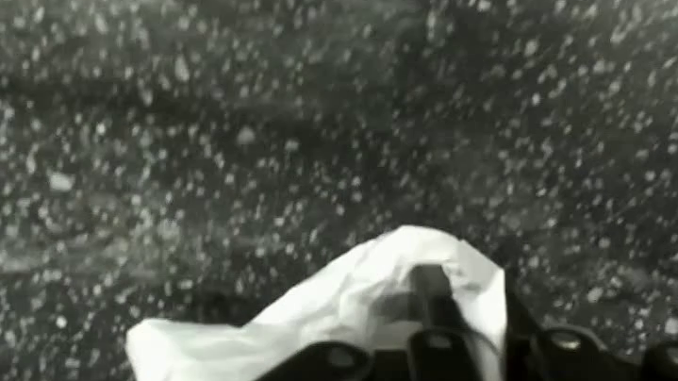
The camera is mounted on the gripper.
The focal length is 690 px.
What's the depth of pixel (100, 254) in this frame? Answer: About 17.4 cm from the camera.
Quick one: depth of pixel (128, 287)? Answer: Close to 17.7 cm.
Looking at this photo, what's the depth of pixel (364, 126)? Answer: 16.3 cm.
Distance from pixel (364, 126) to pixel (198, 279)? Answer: Approximately 5.8 cm.
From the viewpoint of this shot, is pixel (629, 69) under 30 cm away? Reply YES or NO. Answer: YES
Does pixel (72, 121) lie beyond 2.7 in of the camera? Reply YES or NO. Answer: YES
